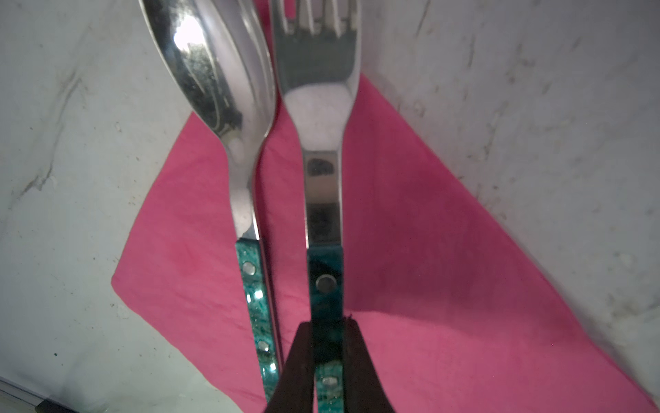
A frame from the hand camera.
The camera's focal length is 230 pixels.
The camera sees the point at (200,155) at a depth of 10.3 centimetres.
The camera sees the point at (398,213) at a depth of 8.7 centimetres.
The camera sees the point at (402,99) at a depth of 7.7 centimetres.
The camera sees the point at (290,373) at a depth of 6.7 centimetres.
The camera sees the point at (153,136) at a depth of 11.1 centimetres.
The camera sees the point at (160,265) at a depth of 13.5 centimetres.
